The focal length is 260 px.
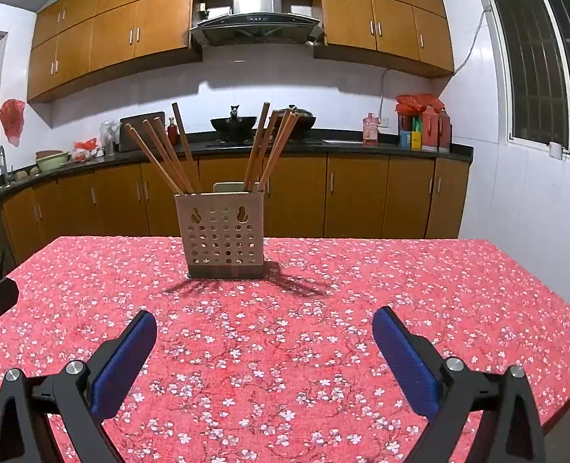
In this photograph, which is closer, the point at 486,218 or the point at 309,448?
the point at 309,448

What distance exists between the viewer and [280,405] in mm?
206

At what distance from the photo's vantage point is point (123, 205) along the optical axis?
1473mm

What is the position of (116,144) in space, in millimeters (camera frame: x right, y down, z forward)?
(-1407, -755, 1781)

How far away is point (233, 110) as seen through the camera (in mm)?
1532

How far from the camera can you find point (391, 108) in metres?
1.947

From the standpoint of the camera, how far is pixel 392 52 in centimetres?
144.5

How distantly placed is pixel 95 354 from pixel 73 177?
76.98 inches

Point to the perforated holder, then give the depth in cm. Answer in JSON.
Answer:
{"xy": [221, 236], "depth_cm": 38.8}

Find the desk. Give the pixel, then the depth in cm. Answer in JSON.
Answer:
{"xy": [307, 342], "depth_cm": 28.9}

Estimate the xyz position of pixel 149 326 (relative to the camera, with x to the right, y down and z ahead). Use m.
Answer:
(-0.058, 0.041, 0.095)

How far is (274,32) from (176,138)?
1.116 m

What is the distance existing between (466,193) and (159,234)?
2.287m

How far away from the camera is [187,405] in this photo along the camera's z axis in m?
0.195

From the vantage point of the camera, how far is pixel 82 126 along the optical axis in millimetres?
1711

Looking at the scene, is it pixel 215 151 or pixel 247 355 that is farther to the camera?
pixel 215 151

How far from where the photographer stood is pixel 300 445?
165mm

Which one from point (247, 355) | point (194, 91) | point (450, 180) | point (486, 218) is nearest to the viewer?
point (247, 355)

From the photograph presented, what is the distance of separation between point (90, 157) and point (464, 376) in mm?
2474
